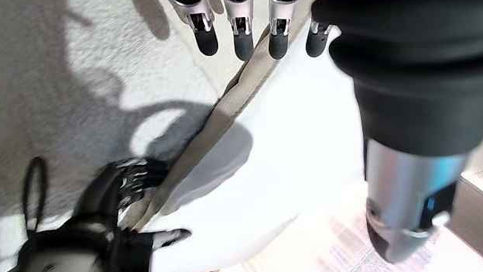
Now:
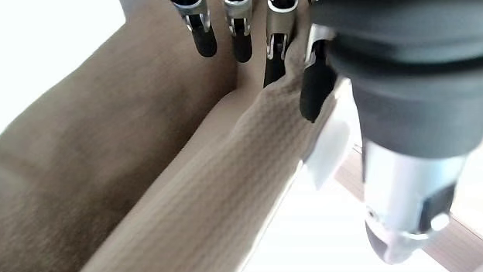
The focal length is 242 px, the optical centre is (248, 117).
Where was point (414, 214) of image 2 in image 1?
on the gripper
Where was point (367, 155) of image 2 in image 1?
on the gripper
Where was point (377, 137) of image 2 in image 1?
on the gripper
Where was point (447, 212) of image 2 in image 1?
on the gripper
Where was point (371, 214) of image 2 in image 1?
on the gripper
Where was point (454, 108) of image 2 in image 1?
on the gripper
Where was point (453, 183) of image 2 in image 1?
on the gripper
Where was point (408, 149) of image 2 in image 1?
on the gripper
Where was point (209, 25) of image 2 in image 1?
on the gripper
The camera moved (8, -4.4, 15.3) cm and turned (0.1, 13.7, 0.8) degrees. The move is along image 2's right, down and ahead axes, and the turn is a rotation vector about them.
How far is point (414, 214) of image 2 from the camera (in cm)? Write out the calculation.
In image 1: it moves with the camera, so can't triangulate
Depth by eye ≈ 7.5 cm
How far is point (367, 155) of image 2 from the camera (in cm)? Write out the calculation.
In image 1: it moves with the camera, so can't triangulate
Depth by eye ≈ 7.6 cm
